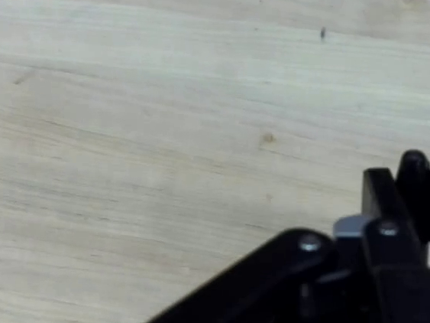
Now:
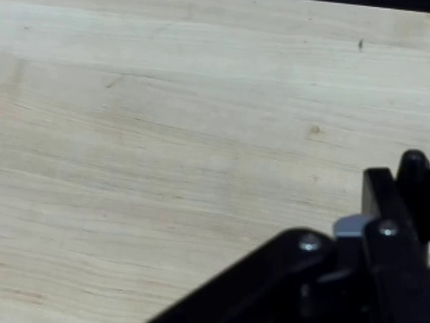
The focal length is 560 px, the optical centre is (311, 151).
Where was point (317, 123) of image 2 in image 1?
[270, 130]
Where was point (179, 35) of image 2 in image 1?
[103, 20]
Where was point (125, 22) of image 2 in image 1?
[36, 4]
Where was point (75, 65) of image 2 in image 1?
out of view
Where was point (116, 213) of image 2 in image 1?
[28, 237]
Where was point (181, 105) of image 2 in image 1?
[105, 106]
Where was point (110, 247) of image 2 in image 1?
[21, 279]
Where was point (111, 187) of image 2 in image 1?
[21, 206]
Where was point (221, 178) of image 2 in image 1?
[155, 196]
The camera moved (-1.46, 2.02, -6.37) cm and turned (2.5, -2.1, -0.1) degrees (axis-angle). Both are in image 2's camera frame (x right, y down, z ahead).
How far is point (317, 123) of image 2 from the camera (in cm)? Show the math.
Match in image 1: (270, 130)
Lens distortion: small
With the camera's turn undone = (270, 130) rotated by (-2.5, 2.1, 0.1) degrees = (291, 154)
Shift in y = 154 - 123 = 31 px
Pixels from centre = 154 - 151 = 3 px
Depth = (focal length · move down - pixels from centre · move ahead) / shift = (560 · 2.02 - 3 · (-6.37)) / 31 = (1131.2 - (-19.11)) / 31 = 1150.31 / 31 = 37.1 cm
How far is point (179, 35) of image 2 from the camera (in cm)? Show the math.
Match in image 1: (103, 20)
Lens distortion: small
With the camera's turn undone = (103, 20) rotated by (-2.5, 2.1, 0.1) degrees = (128, 47)
Shift in x = 128 - 179 = -51 px
Pixels from centre = 128 - 311 = -183 px
Depth = (focal length · move right - pixels from centre · move ahead) / shift = (560 · (-1.46) - (-183) · (-6.37)) / (-51) = (-817.6 - 1165.71) / (-51) = -1983.31 / (-51) = 38.9 cm
